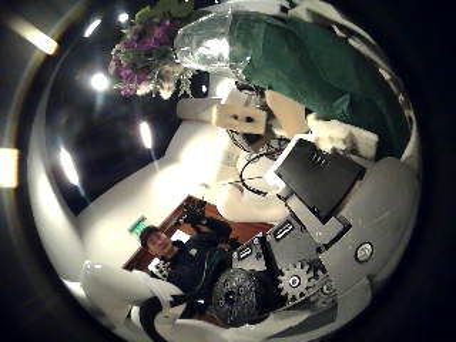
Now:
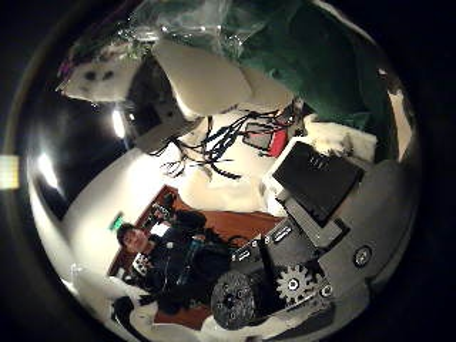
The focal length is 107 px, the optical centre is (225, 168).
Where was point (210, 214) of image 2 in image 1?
[231, 226]
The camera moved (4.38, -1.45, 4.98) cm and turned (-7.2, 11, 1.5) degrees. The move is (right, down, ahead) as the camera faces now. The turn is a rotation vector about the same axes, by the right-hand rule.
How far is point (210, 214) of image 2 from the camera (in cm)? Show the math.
In image 1: (231, 226)
Lens distortion: too large to triangulate
Depth by eye ≈ 153.1 cm
